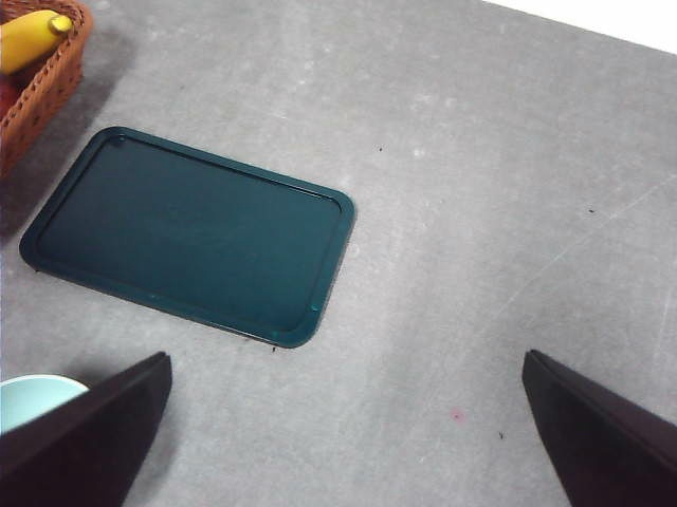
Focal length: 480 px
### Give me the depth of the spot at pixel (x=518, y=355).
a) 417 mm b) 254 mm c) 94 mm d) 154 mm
a) 417 mm

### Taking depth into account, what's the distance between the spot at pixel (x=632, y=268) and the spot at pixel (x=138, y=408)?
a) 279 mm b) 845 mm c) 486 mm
c) 486 mm

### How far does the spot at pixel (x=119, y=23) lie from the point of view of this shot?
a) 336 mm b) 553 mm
b) 553 mm

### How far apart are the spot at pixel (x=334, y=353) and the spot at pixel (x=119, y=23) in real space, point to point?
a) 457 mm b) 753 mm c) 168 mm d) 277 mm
a) 457 mm

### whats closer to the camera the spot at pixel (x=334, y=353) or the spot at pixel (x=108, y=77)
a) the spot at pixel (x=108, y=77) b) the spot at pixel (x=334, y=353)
b) the spot at pixel (x=334, y=353)

